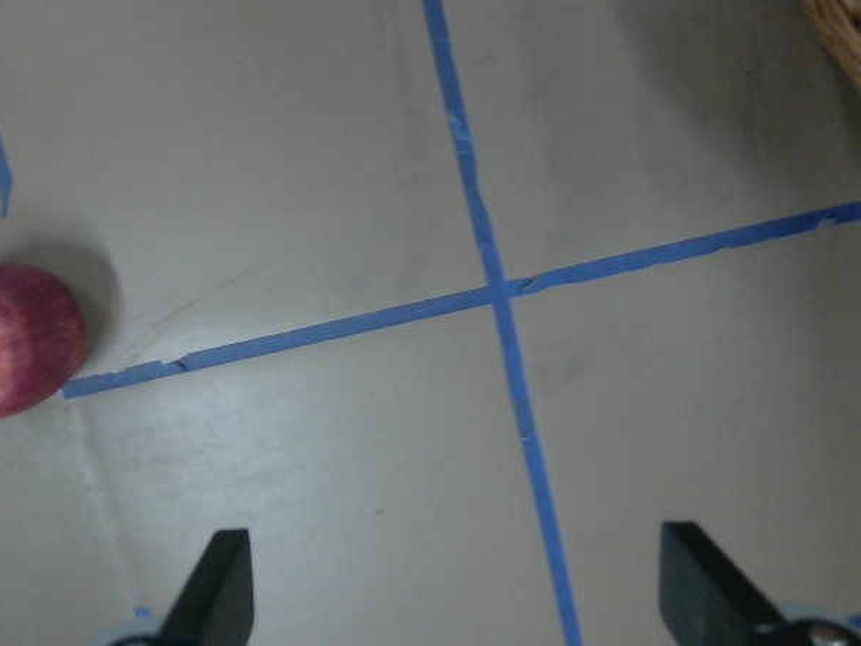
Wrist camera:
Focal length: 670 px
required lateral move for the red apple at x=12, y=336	Left
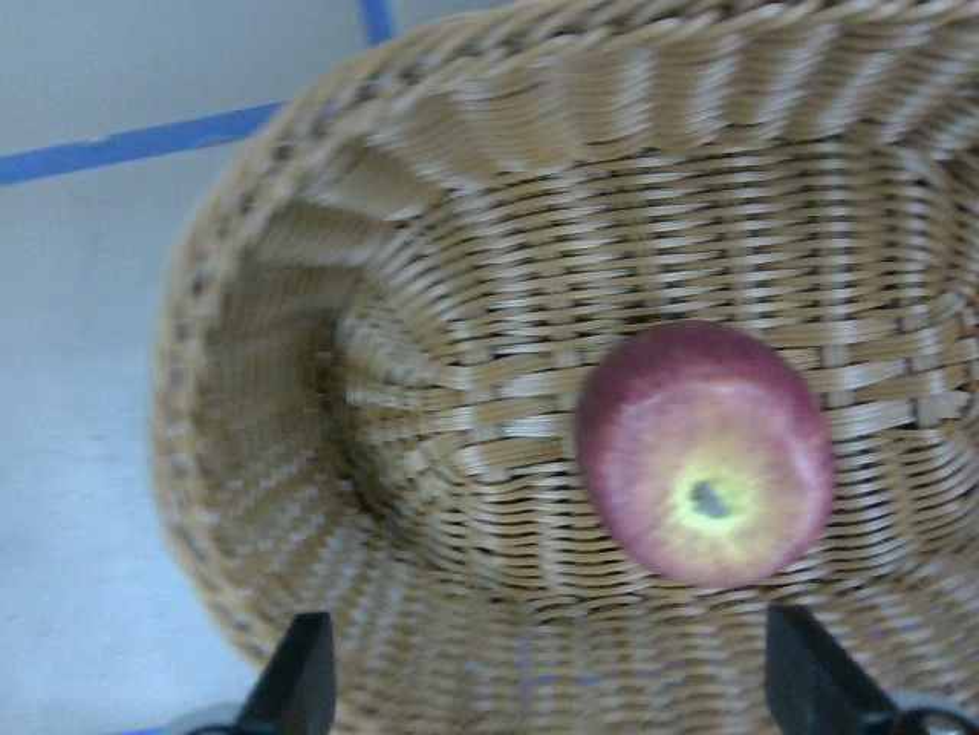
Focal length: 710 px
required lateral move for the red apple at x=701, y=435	Right
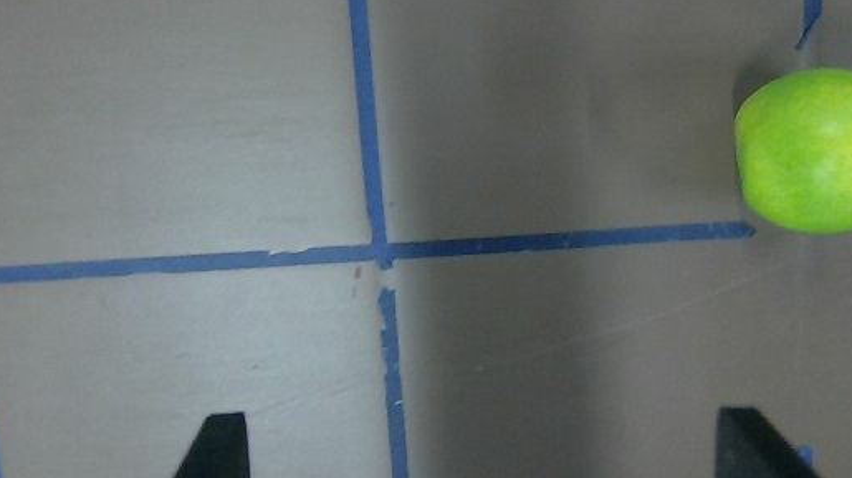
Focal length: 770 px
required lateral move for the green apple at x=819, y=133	Right
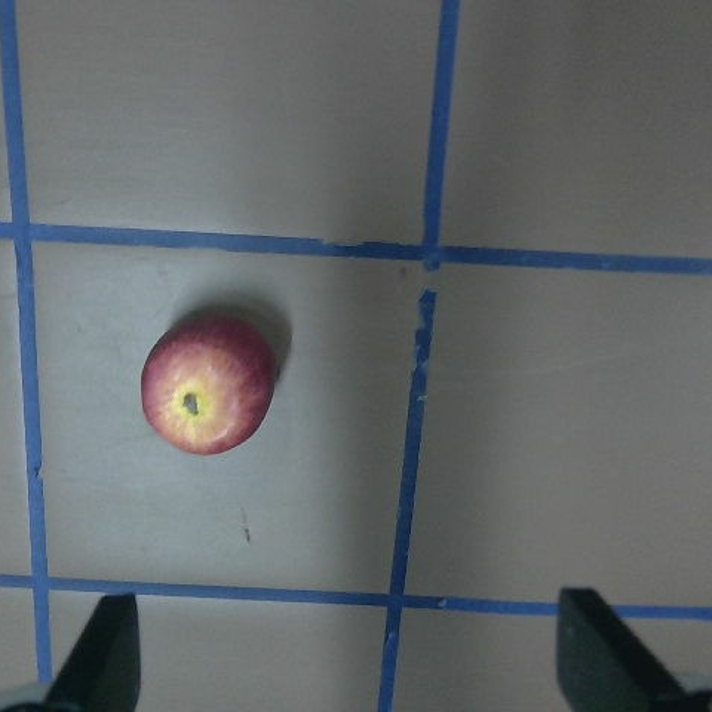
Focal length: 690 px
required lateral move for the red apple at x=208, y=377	Left
